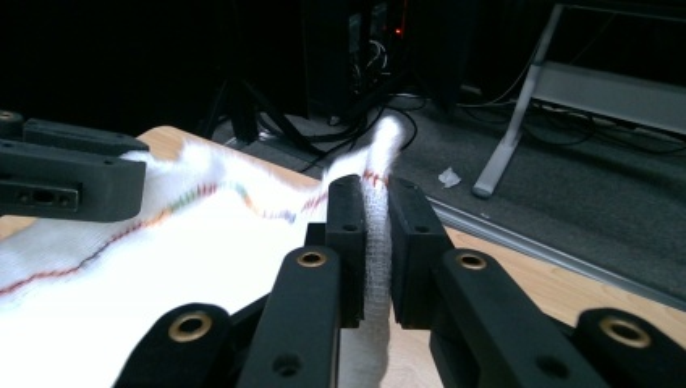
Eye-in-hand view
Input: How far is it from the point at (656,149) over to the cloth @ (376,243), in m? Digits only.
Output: 1.974
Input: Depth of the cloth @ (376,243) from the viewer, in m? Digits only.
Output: 0.093
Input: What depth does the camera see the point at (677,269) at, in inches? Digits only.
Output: 42.2
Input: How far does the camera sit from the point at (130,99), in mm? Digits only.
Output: 1084
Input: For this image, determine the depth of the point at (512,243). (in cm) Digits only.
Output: 114.6
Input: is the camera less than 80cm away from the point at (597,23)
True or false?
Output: false
